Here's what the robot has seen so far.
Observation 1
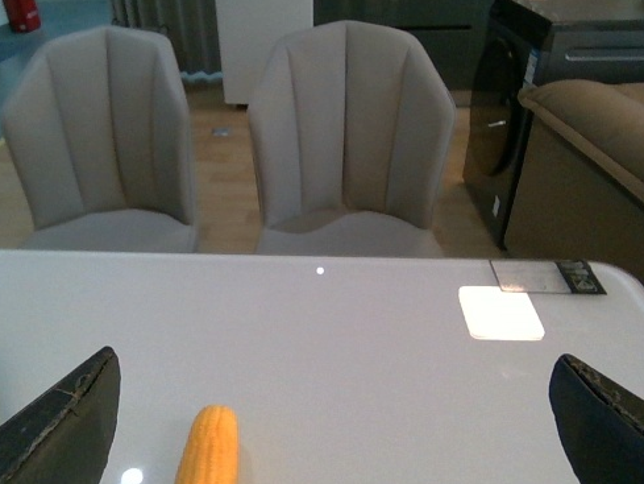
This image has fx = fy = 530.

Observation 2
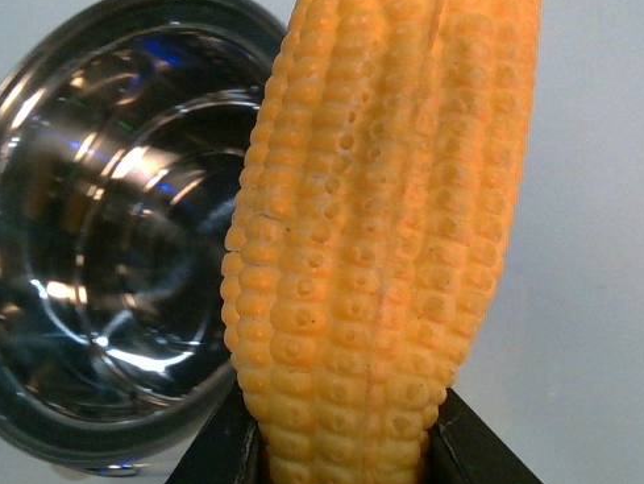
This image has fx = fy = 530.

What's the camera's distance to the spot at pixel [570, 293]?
287 millimetres
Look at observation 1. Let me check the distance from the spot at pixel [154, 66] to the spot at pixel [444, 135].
653 millimetres
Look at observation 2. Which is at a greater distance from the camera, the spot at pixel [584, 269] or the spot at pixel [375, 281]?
the spot at pixel [584, 269]
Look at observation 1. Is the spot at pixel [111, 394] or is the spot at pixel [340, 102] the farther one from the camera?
the spot at pixel [340, 102]
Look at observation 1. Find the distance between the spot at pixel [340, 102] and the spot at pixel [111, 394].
1157 millimetres
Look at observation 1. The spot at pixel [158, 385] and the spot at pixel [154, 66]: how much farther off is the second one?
611 millimetres
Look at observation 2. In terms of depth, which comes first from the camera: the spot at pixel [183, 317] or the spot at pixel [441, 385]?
the spot at pixel [441, 385]
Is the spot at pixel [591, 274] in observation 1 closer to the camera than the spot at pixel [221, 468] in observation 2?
no
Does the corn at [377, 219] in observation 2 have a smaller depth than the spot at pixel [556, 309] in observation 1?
yes
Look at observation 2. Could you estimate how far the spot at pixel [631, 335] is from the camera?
272 millimetres
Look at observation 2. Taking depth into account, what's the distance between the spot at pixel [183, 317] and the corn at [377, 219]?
296 millimetres
